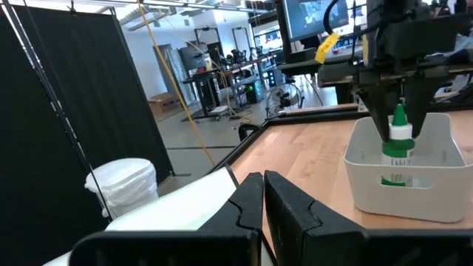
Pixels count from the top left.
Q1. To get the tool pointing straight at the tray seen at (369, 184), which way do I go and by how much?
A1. right 161mm; down 111mm

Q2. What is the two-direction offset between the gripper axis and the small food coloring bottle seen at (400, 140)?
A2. right 177mm; down 44mm

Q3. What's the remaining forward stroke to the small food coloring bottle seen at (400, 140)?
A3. approximately 161mm

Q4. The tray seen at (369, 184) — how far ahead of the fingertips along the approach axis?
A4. approximately 174mm

